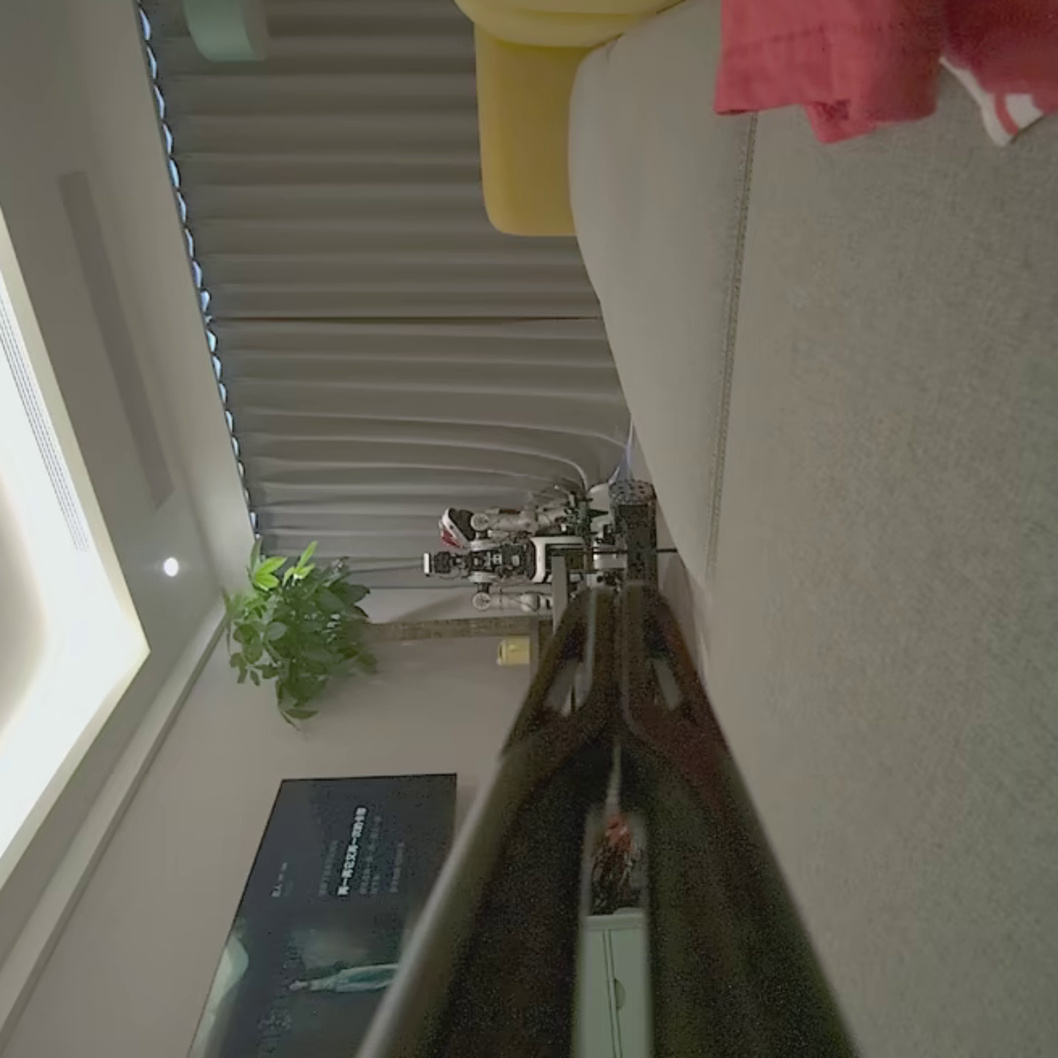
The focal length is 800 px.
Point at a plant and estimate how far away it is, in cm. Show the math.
Position in the image: (292, 616)
Edge pixels: (291, 564), (308, 717)
Size in the image = √((308 - 291)² + (717 - 564)²) = 154 px
True size ≈ 72.1 cm
Depth = focal length × true size / size in the image = 800 × 72.1 / 154 = 374.5 cm
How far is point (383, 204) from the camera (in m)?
3.580
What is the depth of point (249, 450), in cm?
409.6
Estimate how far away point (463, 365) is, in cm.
395.9
